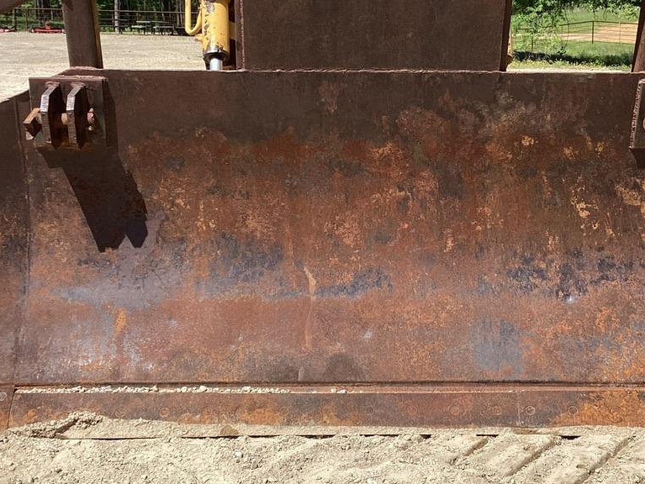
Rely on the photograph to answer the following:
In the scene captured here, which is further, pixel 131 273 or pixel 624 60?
pixel 624 60

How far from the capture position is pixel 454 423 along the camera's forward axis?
8.34 feet

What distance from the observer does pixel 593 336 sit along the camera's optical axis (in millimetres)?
2617

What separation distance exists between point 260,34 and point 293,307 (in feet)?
2.95

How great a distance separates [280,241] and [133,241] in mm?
492

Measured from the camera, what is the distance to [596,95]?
2.57m

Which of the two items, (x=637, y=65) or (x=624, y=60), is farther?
(x=624, y=60)

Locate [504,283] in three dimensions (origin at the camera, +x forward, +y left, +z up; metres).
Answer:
(2.69, -0.61, -0.14)

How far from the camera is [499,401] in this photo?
2.55 meters

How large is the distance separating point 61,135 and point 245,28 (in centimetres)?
66

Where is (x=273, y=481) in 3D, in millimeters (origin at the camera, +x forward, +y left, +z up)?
(2338, 138, -683)

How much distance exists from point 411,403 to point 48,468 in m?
1.10

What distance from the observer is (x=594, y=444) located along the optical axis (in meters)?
2.48

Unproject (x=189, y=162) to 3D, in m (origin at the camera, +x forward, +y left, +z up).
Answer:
(2.66, 0.44, 0.27)

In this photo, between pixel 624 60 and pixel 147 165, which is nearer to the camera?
pixel 147 165

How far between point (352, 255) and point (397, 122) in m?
0.47

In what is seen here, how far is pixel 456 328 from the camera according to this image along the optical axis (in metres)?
2.65

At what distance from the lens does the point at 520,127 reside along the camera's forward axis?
262 centimetres

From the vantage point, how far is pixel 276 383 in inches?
102

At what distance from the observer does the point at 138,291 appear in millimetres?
2694

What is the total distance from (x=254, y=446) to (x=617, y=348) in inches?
47.5
